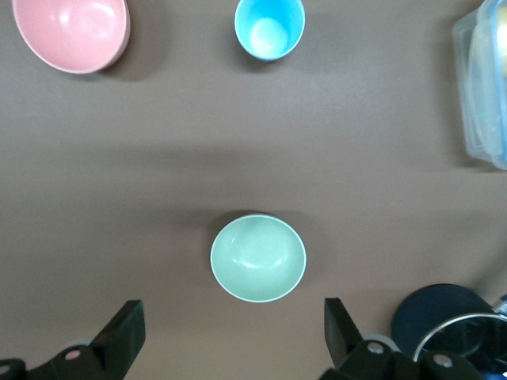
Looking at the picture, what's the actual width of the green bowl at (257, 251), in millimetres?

138 mm

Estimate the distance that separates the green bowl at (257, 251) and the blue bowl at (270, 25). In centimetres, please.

32 cm

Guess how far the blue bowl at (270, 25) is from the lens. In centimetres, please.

40 cm

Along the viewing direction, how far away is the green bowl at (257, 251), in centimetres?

48 cm

